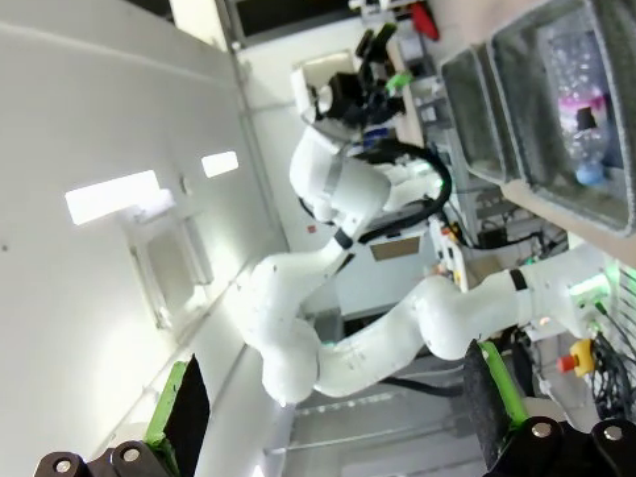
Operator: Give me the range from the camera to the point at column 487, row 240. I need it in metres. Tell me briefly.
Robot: 2.27 m.
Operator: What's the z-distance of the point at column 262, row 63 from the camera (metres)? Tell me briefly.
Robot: Close to 5.95 m.
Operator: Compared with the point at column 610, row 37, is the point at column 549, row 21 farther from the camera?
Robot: Yes.
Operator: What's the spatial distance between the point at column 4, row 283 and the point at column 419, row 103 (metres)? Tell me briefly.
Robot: Close to 2.06 m.
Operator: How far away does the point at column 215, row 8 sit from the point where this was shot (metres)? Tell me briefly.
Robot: 5.57 m from the camera.
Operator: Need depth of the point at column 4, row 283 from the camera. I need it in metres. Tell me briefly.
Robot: Estimated at 1.69 m.
